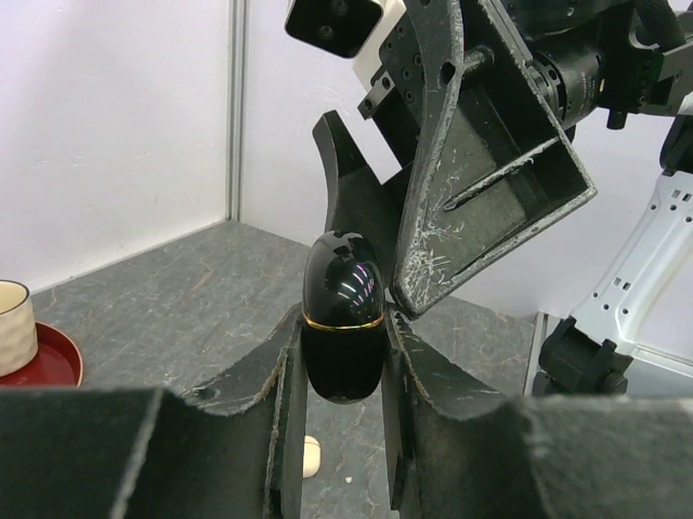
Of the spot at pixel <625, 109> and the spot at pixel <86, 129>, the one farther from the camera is the spot at pixel <86, 129>.
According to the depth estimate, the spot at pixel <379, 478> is 44.3 centimetres from the camera.
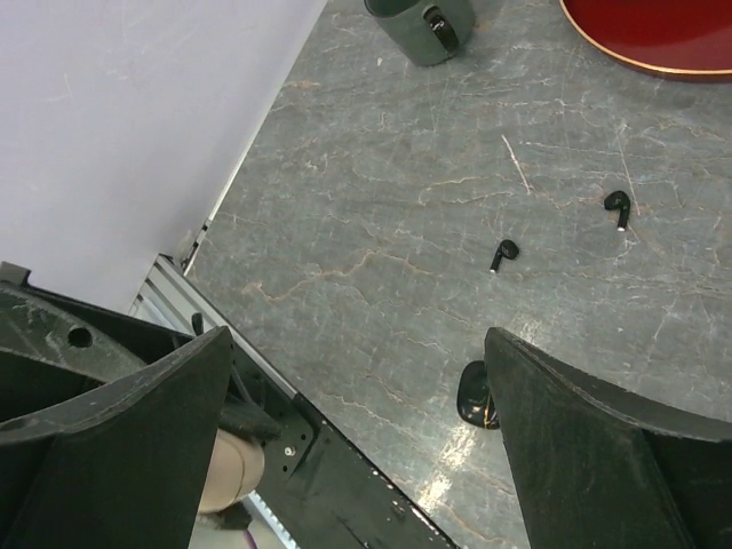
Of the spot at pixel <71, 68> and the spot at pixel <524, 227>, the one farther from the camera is the spot at pixel <71, 68>.
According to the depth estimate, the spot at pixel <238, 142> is 70.6 centimetres from the camera.
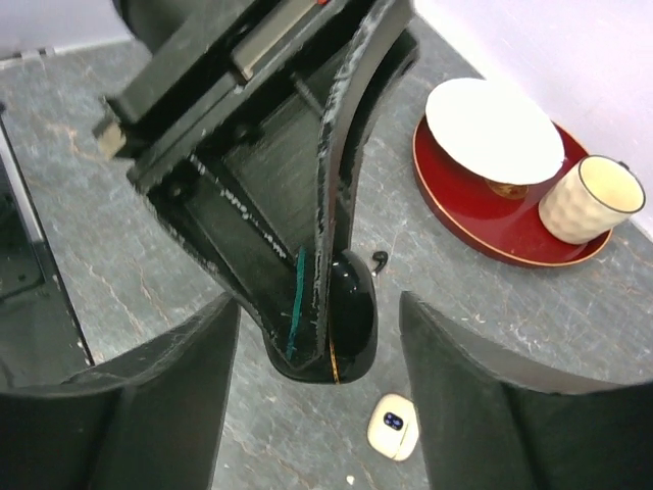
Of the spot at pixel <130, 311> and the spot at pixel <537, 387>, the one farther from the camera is the spot at pixel <130, 311>.
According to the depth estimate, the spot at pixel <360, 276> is 14.5 centimetres from the camera.
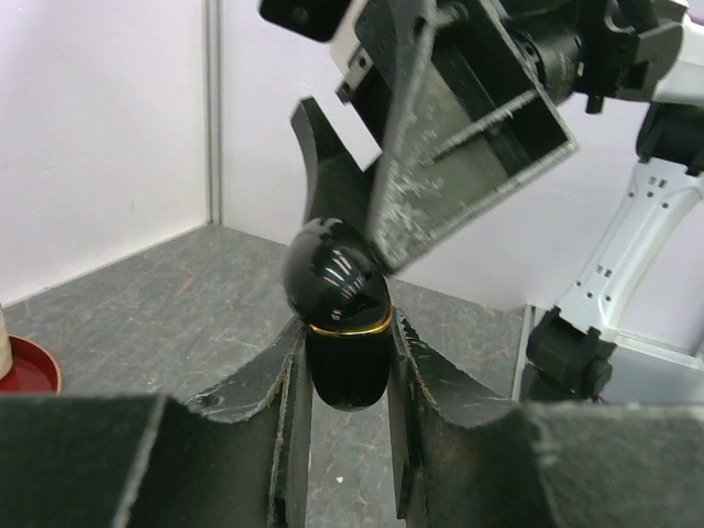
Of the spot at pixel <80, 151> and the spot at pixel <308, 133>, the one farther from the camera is the spot at pixel <80, 151>.
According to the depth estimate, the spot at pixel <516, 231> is 77.9 centimetres from the camera.
